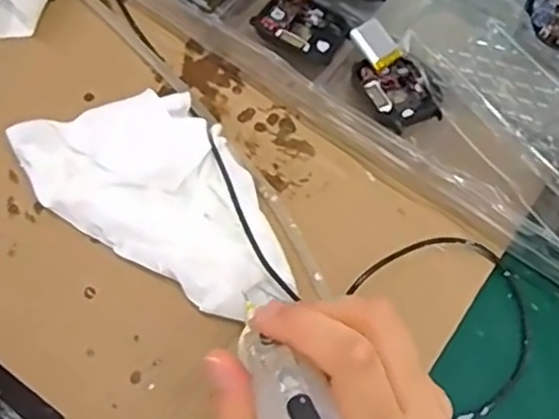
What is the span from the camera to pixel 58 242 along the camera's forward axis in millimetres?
353

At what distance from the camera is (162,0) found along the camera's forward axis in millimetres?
407

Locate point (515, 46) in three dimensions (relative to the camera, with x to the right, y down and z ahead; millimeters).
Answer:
(129, -89, 371)

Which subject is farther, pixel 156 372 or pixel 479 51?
pixel 479 51

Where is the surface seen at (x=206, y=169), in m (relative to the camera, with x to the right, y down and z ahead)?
(-0.038, -0.021, 0.350)

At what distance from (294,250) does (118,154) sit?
0.339 ft

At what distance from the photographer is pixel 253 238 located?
1.098 ft

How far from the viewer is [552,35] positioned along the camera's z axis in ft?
1.21

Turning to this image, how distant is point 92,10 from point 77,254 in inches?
5.97

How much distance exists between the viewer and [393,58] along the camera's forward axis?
375mm

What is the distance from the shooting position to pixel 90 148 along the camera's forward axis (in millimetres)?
350

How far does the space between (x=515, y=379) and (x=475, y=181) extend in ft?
0.34

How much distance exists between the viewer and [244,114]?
1.270 ft

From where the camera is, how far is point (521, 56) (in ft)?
1.21

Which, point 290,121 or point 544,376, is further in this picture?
point 290,121

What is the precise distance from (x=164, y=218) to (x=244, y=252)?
4.5 centimetres

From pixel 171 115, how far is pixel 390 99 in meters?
0.12

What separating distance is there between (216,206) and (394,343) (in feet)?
0.44

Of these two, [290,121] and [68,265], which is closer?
[68,265]

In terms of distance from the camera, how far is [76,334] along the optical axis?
0.34 meters

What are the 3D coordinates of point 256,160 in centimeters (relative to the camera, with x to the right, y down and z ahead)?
(-1.3, -2.7, 37.7)
